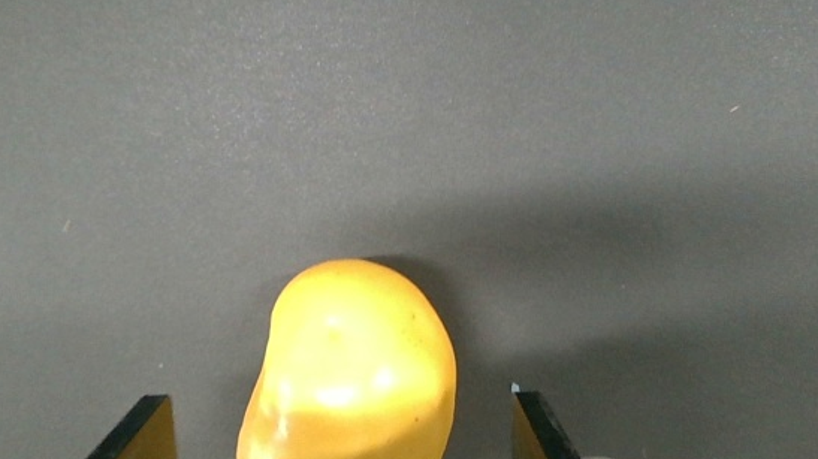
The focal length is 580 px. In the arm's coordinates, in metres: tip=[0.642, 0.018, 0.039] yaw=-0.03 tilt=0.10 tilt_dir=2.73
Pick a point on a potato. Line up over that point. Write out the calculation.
Potato: pixel (349, 425)
Where the gripper would land: (345, 431)
Offset right in the picture ~ 0.004 m
Offset up in the picture ~ 0.008 m
Picture right, in the arm's axes = (cos(yaw), sin(yaw)) = (cos(-0.03), sin(-0.03)) = (1.000, -0.030)
Picture up, in the arm's axes = (-sin(yaw), cos(yaw)) = (0.030, 1.000)
Move = offset right * picture right + offset up * picture up = 0.004 * (1.000, -0.030) + 0.008 * (0.030, 1.000) = (0.004, 0.008) m
New position = tip + move = (0.642, 0.018) + (0.004, 0.008) = (0.646, 0.026) m
Distance to move = sqrt(0.004**2 + 0.008**2) = 0.009 m
Already lined up (within 0.02 m)? 0.009 < 0.02, so yes
